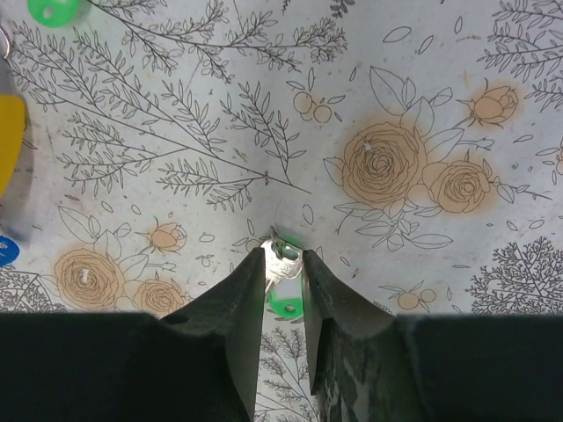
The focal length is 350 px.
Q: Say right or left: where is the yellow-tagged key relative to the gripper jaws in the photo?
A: left
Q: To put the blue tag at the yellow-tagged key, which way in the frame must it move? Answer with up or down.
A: up
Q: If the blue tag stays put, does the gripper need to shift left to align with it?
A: Yes
